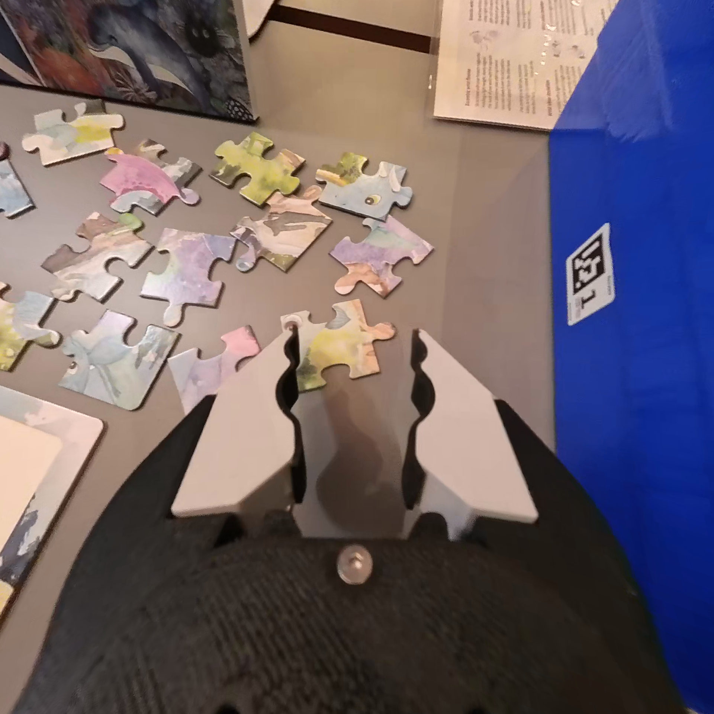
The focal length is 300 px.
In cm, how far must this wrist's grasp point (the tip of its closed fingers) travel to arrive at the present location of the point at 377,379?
3.1

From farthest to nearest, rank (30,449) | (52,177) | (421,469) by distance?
1. (52,177)
2. (30,449)
3. (421,469)

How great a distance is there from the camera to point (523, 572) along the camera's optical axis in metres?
0.05

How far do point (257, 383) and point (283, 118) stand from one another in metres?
0.21

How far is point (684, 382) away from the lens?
3.54 inches

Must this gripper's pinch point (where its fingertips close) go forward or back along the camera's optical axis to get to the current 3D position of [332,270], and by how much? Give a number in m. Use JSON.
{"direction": "forward", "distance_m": 0.029}

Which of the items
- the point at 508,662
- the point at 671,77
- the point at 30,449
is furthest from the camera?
the point at 30,449

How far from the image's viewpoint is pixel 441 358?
0.357 feet

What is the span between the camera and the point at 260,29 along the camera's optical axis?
0.782ft

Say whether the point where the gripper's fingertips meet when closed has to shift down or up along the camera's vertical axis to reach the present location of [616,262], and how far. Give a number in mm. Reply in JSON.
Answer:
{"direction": "up", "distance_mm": 26}

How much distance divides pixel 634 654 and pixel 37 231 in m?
0.30

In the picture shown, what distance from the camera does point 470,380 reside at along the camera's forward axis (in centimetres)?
9.8

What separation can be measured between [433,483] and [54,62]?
34.0 cm

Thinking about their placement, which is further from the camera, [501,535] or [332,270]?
[332,270]

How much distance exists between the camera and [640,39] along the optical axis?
0.13 metres

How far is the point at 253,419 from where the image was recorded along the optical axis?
8.3 centimetres

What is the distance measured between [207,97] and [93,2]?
2.61 inches

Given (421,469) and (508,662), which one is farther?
(421,469)

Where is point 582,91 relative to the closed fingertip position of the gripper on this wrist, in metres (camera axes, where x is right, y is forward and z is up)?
(0.131, 0.022, 0.140)

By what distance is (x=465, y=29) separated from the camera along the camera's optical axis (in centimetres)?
24.0

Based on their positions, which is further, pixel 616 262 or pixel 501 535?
pixel 616 262

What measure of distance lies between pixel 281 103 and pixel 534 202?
191 millimetres

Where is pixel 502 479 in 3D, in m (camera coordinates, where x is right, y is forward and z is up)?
(0.033, 0.068, -0.028)

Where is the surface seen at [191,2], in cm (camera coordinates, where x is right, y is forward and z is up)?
(-9.1, 16.5, 19.6)

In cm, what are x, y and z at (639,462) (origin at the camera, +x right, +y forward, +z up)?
(9.6, 10.2, -3.6)

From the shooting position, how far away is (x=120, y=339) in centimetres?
16.5

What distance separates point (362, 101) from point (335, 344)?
18.8cm
